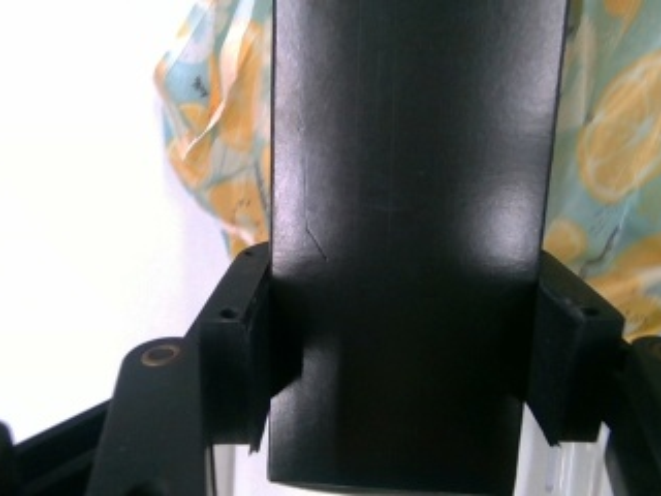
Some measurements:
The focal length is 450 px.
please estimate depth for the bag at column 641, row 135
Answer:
about 16.0 cm
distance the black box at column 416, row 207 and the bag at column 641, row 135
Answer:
about 13.0 cm
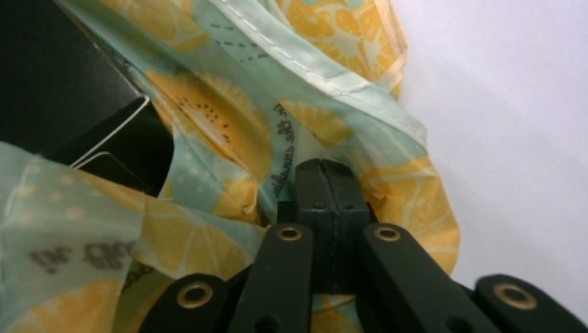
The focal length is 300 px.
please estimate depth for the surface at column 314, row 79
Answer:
about 8.5 cm
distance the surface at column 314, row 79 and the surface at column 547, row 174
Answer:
about 11.3 cm
